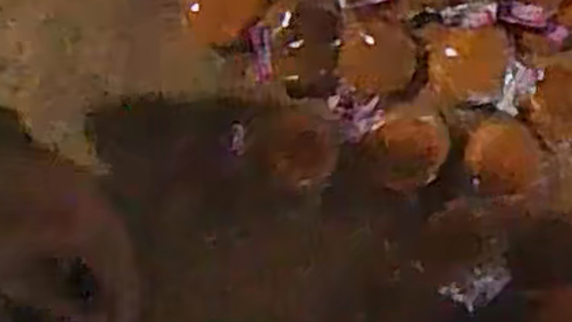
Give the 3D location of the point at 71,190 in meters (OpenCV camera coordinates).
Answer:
(-0.209, 0.029, 0.889)

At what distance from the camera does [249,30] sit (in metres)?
0.86

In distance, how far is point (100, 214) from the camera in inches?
35.16

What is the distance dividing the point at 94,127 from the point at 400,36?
31.2 centimetres

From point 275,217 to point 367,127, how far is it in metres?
0.13

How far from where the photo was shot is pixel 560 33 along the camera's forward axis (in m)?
0.91

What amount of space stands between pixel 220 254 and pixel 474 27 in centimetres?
33.4

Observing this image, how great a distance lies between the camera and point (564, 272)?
894 mm

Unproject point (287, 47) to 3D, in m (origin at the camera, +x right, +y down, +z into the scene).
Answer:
(0.001, -0.109, 0.866)

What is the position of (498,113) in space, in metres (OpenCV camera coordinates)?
(0.209, -0.046, 0.893)

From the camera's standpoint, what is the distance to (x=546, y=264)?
89.3 cm

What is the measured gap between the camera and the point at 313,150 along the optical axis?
0.89m

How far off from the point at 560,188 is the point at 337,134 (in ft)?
0.74

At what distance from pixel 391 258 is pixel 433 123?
0.14m

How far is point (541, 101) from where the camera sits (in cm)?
89.4

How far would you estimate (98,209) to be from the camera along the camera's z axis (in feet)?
2.93

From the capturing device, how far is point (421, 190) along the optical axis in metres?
0.89

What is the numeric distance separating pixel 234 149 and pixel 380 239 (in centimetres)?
16.8
